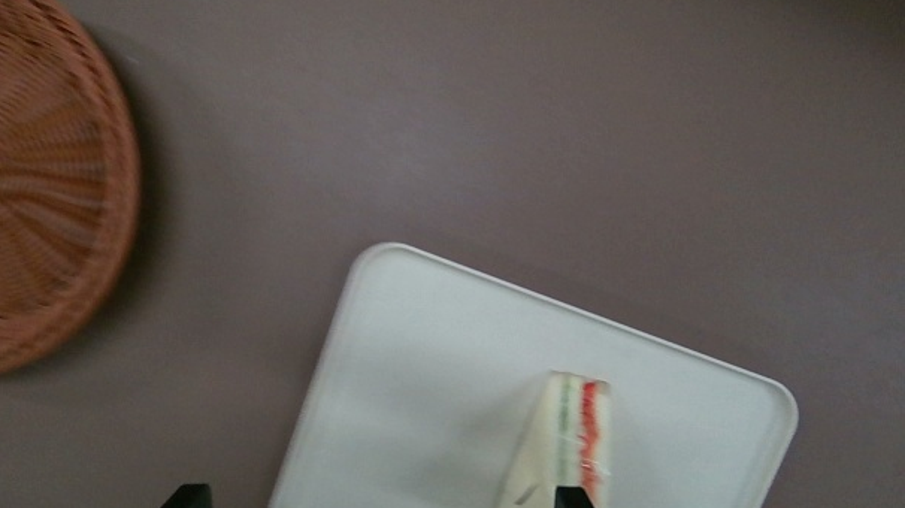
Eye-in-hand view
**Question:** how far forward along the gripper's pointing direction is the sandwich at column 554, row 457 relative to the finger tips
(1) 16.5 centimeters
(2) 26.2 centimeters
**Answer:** 2

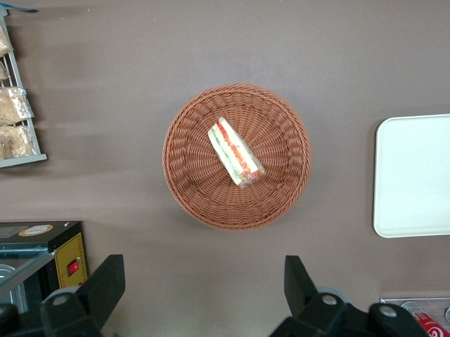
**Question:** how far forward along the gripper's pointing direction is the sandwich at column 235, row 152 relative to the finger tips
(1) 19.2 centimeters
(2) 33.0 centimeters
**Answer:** 2

